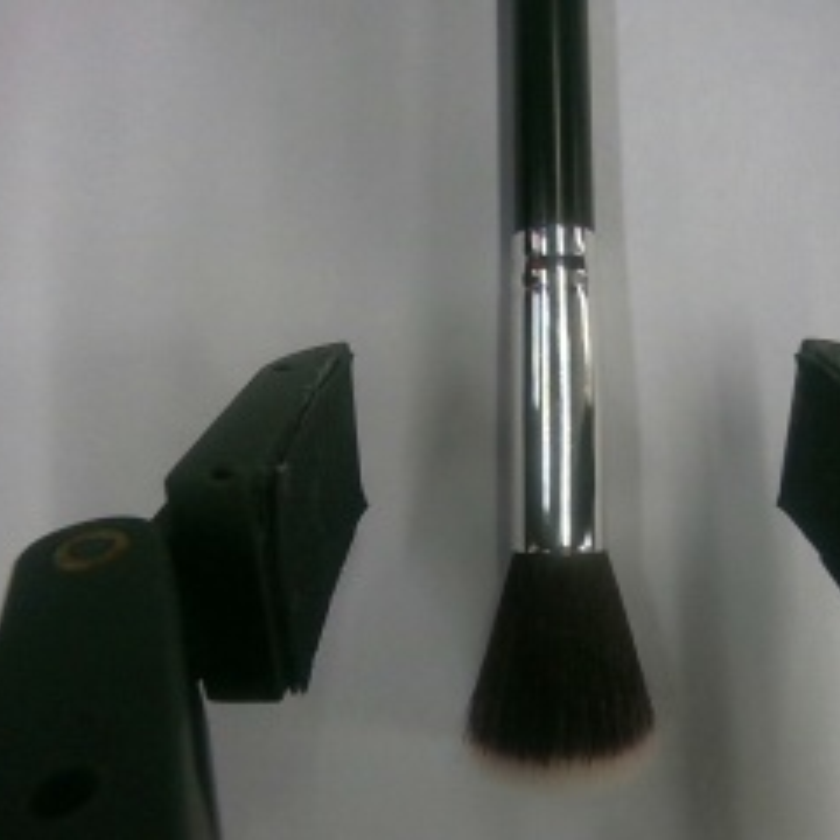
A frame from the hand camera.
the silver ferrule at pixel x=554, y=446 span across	1.0 cm
